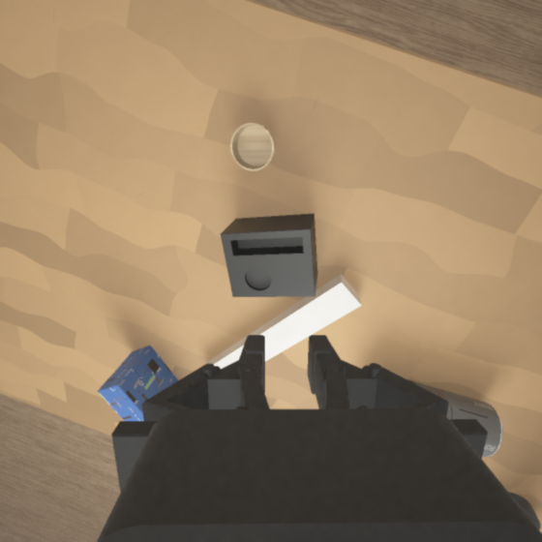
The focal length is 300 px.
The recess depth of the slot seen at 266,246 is 1.7 cm.
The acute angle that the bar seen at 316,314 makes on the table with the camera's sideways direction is 43 deg.
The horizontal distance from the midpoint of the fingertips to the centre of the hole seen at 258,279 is 4.7 cm.
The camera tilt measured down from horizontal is 61 deg.
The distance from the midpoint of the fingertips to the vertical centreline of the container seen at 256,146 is 9.8 cm.
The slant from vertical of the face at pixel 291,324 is 90 deg.
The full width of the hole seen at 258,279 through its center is 2.4 cm.
